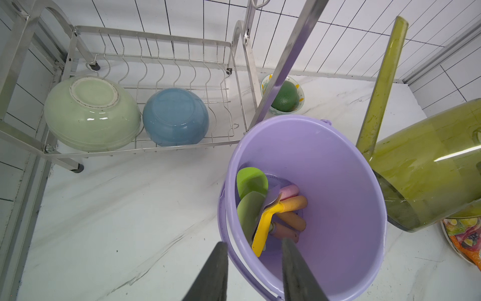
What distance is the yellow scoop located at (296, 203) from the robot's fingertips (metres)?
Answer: ~0.201 metres
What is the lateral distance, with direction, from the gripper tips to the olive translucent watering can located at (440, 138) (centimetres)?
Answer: Right by 21.5 centimetres
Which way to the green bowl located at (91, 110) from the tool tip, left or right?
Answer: Left
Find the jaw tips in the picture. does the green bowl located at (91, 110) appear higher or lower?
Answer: Higher
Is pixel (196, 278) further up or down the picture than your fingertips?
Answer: Down
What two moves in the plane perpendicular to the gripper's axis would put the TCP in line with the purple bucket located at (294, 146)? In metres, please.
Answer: Right by 0.072 metres; down by 0.026 metres
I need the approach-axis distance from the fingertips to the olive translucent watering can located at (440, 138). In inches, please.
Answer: ~4.5 inches
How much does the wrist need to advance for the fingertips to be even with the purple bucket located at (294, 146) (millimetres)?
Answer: ~177 millimetres
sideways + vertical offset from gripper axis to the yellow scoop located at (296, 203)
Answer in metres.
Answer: Right by 0.078 metres; down by 0.109 metres
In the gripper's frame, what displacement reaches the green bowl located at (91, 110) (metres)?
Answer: Left by 0.209 metres; up by 0.033 metres; forward by 0.160 metres
